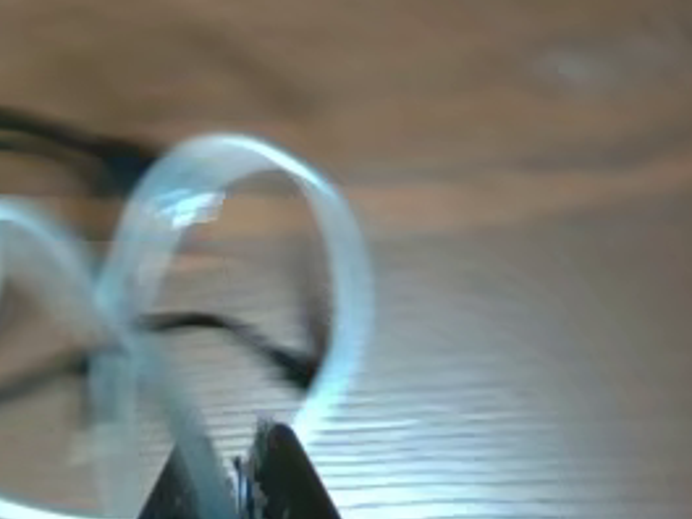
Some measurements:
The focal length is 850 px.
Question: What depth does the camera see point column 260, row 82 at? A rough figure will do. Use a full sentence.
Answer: Seen from the camera, point column 260, row 82 lies at a depth of 27 centimeters.

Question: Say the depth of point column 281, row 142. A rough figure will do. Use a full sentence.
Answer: Point column 281, row 142 lies at roughly 28 centimeters from the camera.

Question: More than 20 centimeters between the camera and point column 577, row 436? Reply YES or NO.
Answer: YES

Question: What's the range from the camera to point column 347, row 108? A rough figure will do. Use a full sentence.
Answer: The image puts point column 347, row 108 at a depth of 27 centimeters.

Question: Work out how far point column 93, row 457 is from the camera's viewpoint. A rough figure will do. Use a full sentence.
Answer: Measured from the camera, point column 93, row 457 is 30 centimeters away.

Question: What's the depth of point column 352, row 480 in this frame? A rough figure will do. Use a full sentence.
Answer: Point column 352, row 480 sits 29 centimeters from the camera.

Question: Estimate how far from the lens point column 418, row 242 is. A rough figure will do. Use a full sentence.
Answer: From where the picture was taken, point column 418, row 242 is about 27 centimeters away.

